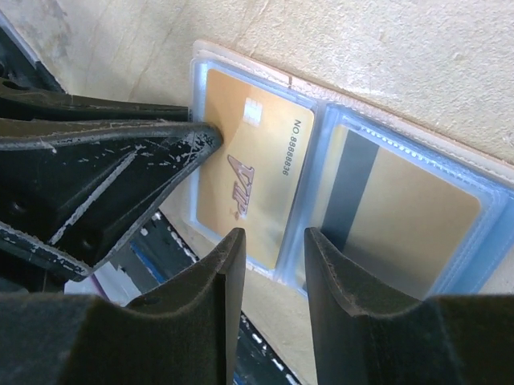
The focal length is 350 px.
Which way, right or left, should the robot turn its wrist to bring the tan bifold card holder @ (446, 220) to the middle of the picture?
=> right
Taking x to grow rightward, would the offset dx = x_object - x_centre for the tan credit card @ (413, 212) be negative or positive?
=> positive
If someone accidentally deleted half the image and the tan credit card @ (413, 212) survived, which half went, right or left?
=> left
